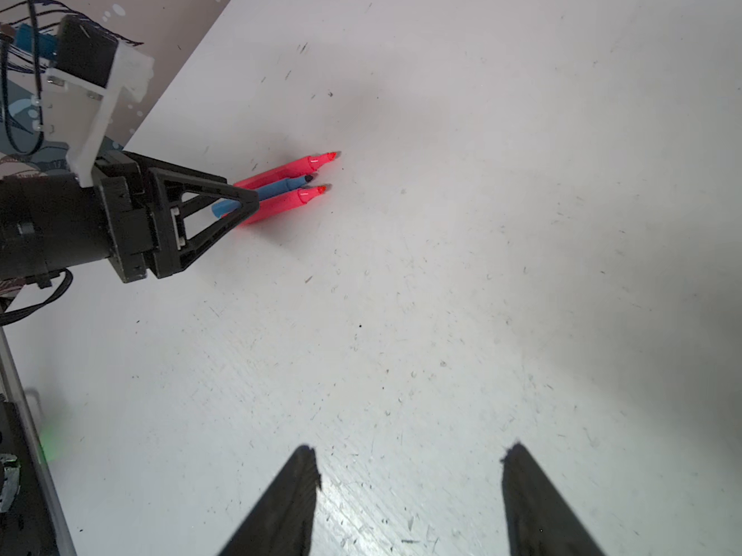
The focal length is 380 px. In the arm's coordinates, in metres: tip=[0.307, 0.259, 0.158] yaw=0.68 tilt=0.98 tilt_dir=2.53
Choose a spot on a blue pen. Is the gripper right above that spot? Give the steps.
Blue pen: pixel (290, 184)
Where the gripper would land: (504, 452)
Gap right in the image ≈ -0.175 m
Gap up in the image ≈ 0.212 m
Image right, in the arm's axes = (cos(yaw), sin(yaw)) = (cos(0.68), sin(0.68)) = (0.778, 0.629)
Image up, in the arm's axes = (-sin(yaw), cos(yaw)) = (-0.629, 0.778)
Move = gap right × image right + gap up × image up = -0.175 × (0.778, 0.629) + 0.212 × (-0.629, 0.778) = (-0.269, 0.055) m
New position = tip + move = (0.307, 0.259) + (-0.269, 0.055) = (0.038, 0.314) m
Length of the move = √((-0.269)² + 0.055²) = 0.275 m
Lined up (within 0.02 m)? 0.275 ≥ 0.02, so no
